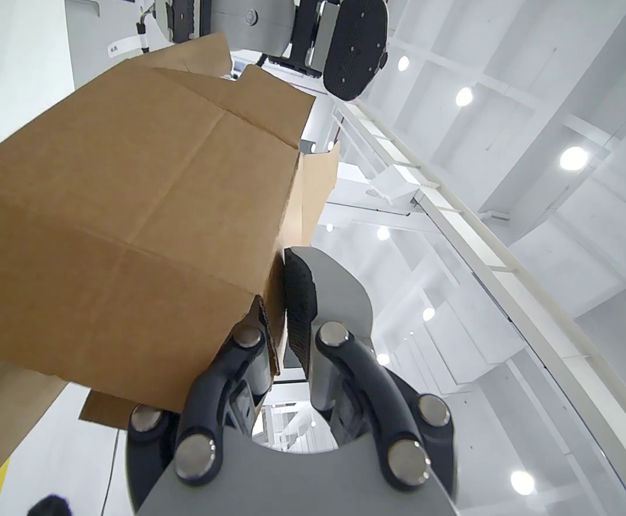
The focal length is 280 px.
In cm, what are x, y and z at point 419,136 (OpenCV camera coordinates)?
(221.8, -259.1, 615.1)

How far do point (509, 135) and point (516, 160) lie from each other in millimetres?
471

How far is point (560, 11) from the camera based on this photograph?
3.917 meters

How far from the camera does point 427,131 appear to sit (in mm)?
5991

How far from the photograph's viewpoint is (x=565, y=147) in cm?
440.4

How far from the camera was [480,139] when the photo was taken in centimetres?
503.5

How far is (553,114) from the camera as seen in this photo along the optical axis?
13.262 ft

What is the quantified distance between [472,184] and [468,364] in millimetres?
3125

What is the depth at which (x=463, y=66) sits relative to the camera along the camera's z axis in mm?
5252

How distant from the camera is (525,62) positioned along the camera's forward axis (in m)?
4.399

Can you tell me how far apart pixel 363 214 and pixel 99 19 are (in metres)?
5.130

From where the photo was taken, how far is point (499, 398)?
485.9 centimetres

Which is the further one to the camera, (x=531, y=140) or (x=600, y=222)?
(x=531, y=140)

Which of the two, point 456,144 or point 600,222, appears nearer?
point 600,222

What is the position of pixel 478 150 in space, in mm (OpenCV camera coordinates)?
(2911, -1905, 5074)

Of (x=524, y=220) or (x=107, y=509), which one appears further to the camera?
(x=524, y=220)

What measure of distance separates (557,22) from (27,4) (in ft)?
20.503

